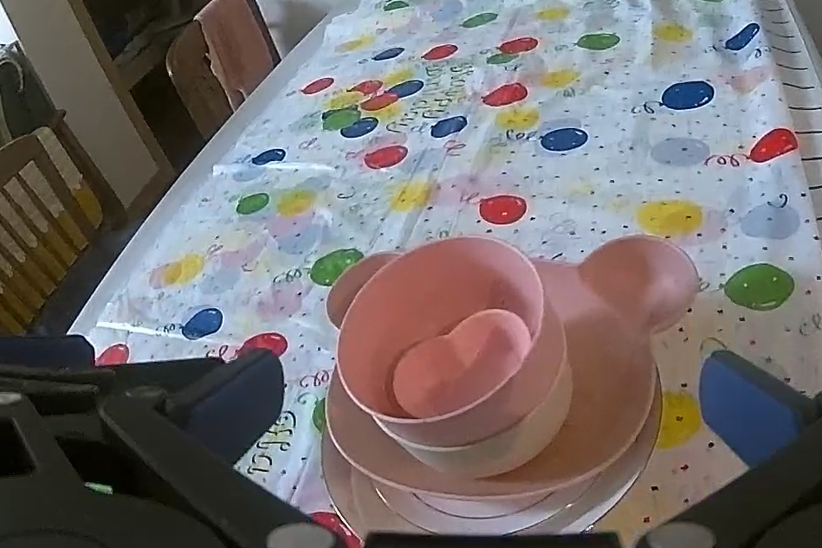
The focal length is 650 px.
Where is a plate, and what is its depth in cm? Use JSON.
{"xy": [611, 359], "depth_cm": 35.3}
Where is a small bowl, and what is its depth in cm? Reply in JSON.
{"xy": [524, 441], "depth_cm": 30.7}
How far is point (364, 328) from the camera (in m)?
0.34
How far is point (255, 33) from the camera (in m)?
1.50
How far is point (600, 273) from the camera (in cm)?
39.0
